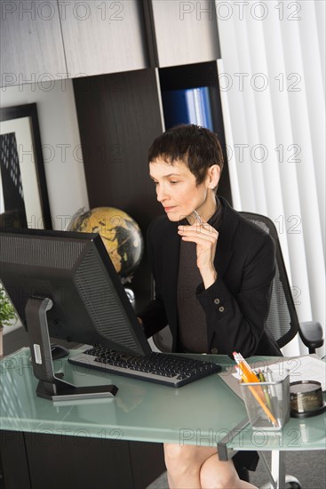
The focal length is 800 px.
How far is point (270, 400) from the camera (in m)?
1.796
